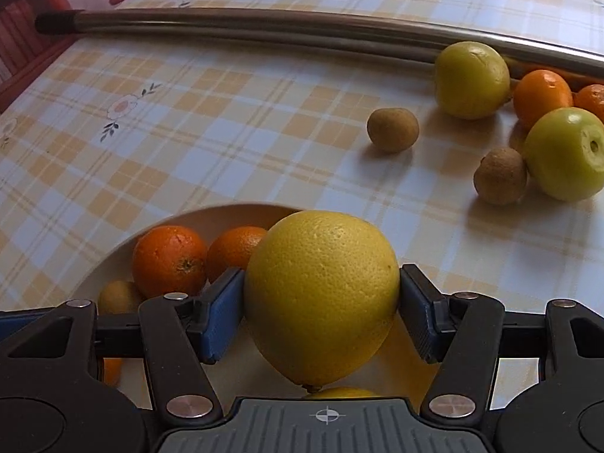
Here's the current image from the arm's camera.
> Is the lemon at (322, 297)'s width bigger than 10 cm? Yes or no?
no
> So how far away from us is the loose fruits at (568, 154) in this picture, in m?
0.186 m
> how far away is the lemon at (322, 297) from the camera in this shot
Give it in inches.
4.5 in
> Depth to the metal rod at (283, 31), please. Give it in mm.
341 mm
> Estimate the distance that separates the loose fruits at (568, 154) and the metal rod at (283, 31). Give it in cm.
23.6 cm
